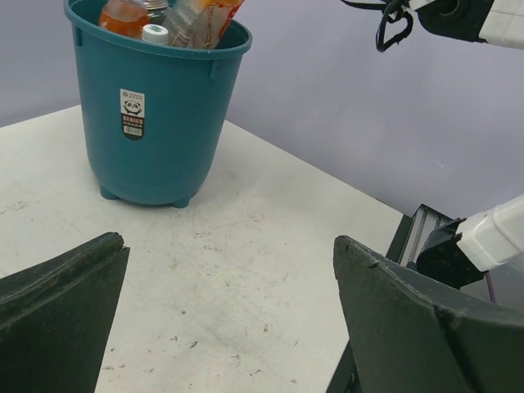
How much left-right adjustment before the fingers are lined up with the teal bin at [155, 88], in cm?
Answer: 9.7 cm left
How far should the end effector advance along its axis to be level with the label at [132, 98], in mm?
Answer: Approximately 282 mm
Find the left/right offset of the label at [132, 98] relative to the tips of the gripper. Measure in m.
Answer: 0.128 m left
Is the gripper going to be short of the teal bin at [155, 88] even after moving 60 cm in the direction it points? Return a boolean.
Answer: False
